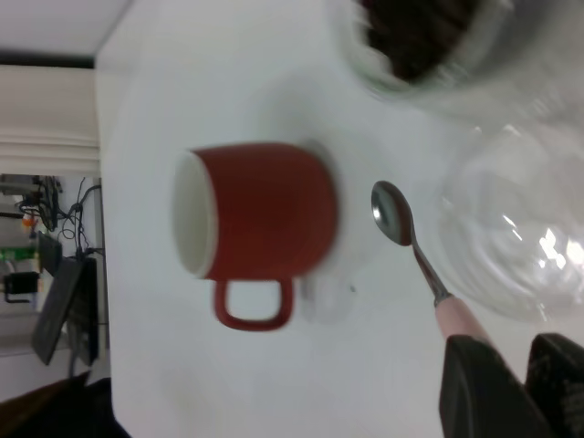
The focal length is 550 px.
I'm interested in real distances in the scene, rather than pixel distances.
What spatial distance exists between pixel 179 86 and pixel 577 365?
0.536m

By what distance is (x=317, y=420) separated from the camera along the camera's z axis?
39.4 centimetres

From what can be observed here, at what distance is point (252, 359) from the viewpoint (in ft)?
1.561

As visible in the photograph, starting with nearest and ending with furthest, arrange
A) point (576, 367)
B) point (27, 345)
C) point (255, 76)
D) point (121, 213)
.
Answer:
point (576, 367)
point (255, 76)
point (121, 213)
point (27, 345)

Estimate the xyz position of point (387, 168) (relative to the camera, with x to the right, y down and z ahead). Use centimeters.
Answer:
(5.6, -3.2, 31.3)

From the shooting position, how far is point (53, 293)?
1449 millimetres

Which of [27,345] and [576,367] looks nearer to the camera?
[576,367]

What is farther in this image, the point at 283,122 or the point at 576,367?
the point at 283,122

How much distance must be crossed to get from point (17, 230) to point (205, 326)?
85.55 inches

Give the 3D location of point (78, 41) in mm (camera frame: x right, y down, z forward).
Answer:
(-309, -272, 832)

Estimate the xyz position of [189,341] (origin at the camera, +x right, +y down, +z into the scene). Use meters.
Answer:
(-0.106, 0.128, 0.605)

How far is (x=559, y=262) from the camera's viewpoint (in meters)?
0.229

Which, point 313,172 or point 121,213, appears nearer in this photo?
point 313,172

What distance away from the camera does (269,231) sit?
0.326 m

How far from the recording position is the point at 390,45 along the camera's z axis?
0.199 meters

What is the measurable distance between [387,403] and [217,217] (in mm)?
148

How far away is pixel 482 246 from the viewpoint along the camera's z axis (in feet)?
0.858

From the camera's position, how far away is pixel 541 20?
0.737 ft

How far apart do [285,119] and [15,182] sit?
6.246ft

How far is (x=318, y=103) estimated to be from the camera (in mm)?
367

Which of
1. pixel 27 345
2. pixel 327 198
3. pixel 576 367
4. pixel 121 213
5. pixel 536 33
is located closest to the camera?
pixel 576 367

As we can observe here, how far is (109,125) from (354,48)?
0.708 m

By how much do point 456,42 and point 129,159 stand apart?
65.5 centimetres
